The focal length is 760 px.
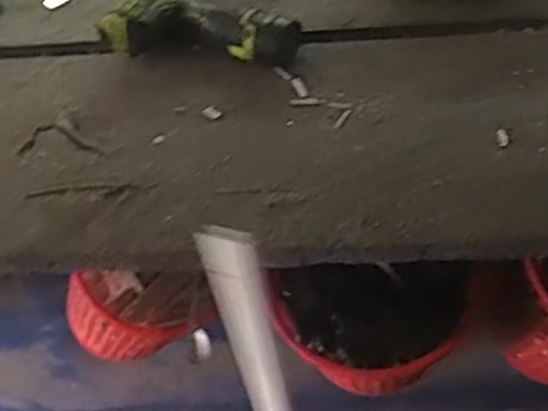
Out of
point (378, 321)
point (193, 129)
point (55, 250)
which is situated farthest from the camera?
point (378, 321)

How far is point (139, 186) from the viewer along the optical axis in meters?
0.639

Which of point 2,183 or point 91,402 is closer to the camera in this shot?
point 2,183

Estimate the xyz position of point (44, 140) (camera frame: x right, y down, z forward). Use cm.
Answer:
(-20.7, -5.9, 68.3)

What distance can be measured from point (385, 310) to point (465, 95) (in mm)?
269

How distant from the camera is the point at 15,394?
1.417m

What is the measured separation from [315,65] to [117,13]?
194 millimetres

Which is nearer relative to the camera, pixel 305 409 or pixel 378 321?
pixel 378 321

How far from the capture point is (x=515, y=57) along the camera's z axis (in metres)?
0.709

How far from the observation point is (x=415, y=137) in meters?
0.655

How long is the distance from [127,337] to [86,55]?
0.355 meters

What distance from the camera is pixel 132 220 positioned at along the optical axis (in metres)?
0.618

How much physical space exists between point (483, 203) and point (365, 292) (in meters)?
0.261

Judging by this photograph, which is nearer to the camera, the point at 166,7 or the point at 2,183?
the point at 2,183

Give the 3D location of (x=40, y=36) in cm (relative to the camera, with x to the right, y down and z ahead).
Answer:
(-24.2, -17.5, 77.7)

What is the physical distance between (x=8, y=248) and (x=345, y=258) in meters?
0.270

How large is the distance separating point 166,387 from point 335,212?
2.837ft

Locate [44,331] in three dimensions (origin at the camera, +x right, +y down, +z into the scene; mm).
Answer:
(-382, 209, 1273)

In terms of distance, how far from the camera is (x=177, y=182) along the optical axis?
0.635 m

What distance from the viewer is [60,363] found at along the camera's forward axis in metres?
1.335

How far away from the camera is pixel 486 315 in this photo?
892 mm

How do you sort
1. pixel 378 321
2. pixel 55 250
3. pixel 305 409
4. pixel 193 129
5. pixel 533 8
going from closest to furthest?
pixel 55 250 → pixel 193 129 → pixel 533 8 → pixel 378 321 → pixel 305 409

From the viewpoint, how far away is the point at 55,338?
128.3 cm
